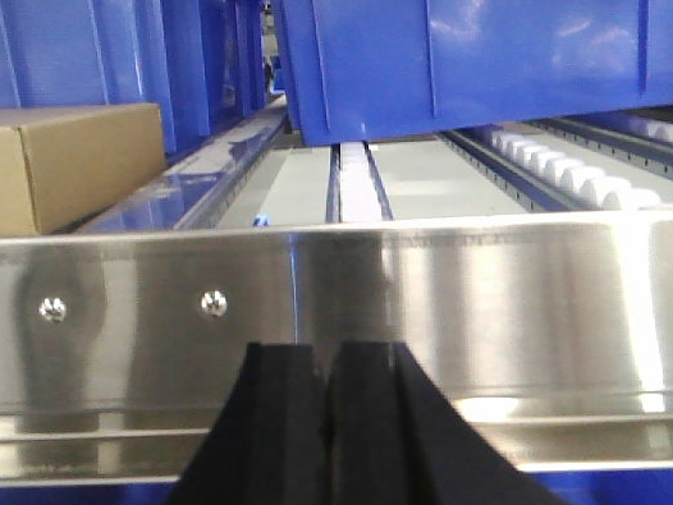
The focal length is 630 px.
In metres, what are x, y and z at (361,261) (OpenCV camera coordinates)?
(0.009, 0.003, 0.216)

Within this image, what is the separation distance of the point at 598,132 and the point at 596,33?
143 mm

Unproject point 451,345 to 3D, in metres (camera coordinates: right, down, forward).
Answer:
(0.040, 0.032, 0.222)

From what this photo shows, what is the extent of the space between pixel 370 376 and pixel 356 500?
2.7 centimetres

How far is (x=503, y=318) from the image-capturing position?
0.220 meters

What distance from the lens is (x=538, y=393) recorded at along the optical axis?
227 millimetres

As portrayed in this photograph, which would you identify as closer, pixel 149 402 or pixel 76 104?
pixel 149 402

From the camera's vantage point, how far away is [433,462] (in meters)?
0.078

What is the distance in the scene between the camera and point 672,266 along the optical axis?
21.5cm

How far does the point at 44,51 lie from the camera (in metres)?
0.437

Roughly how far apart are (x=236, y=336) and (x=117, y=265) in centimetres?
4.8

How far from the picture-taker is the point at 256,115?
28.17 inches

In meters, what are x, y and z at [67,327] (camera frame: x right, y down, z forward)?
(-0.094, 0.026, 0.223)

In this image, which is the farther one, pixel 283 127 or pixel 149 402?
pixel 283 127

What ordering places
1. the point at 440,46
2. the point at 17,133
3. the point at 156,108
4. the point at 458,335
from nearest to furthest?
the point at 458,335 < the point at 17,133 < the point at 156,108 < the point at 440,46

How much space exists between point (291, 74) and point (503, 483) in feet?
1.816

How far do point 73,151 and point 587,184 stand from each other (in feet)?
0.916

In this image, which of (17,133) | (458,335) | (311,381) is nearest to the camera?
(311,381)

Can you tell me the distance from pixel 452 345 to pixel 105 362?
4.79 inches

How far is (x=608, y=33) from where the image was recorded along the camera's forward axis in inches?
22.33

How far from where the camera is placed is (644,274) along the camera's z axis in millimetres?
216

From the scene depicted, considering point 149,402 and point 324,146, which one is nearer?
point 149,402

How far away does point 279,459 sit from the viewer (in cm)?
8.1
